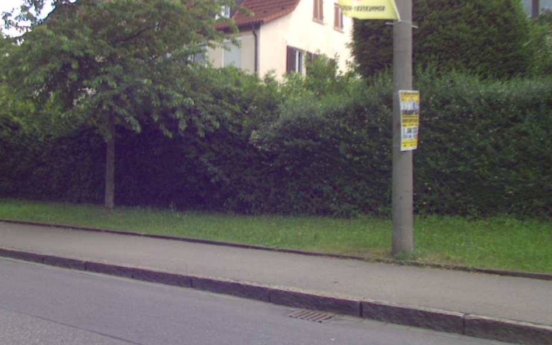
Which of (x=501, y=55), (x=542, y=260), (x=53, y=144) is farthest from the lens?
(x=53, y=144)

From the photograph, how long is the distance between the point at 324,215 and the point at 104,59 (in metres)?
6.54

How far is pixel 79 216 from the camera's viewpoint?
13.6m

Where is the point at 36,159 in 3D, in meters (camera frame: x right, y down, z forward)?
(-8.11, -0.43, 18.73)

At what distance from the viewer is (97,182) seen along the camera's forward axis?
56.6 ft

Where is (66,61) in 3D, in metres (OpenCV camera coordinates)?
(-4.42, -2.29, 11.75)

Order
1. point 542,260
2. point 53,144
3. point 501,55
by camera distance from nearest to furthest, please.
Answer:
point 542,260, point 501,55, point 53,144

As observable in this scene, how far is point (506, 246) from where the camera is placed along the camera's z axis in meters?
9.38

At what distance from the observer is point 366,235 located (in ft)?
34.0

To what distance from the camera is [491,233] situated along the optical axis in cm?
1056

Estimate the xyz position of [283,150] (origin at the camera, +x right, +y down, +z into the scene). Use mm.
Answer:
(123, -484, 13571)

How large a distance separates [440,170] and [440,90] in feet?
4.99

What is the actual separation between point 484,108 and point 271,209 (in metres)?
5.16

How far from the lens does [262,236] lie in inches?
422

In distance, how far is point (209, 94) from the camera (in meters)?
14.0

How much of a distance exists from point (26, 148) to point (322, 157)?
430 inches

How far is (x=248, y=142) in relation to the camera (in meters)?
14.2

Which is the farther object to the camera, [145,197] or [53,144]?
[53,144]

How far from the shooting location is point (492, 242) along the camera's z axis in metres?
9.46

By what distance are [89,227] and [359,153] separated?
6.10m

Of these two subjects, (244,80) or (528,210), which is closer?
(528,210)

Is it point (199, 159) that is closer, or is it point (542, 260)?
point (542, 260)

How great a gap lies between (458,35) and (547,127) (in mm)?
2929
